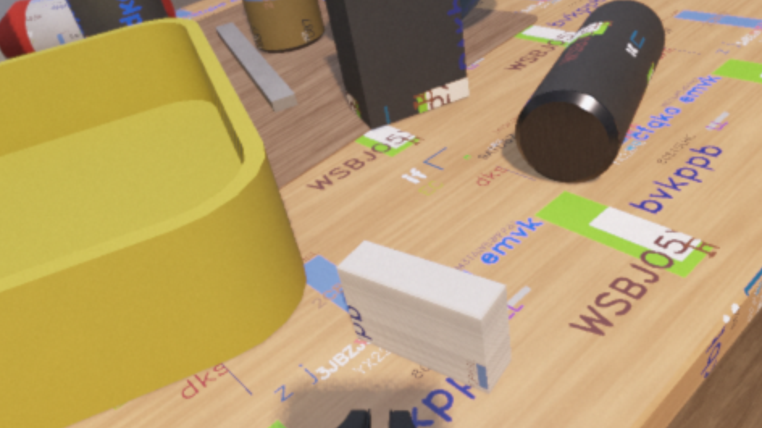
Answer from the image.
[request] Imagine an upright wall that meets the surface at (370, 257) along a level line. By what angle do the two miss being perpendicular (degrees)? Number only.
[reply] 0
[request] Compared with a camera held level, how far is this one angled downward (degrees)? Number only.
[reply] 35
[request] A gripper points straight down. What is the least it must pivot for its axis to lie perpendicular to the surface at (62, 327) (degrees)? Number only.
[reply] 90
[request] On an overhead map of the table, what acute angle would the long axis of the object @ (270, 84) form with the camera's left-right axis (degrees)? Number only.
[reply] 67
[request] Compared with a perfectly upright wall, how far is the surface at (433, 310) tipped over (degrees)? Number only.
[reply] 1
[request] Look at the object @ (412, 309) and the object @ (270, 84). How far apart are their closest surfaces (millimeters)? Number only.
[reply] 236
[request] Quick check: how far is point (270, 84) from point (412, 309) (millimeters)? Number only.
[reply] 307
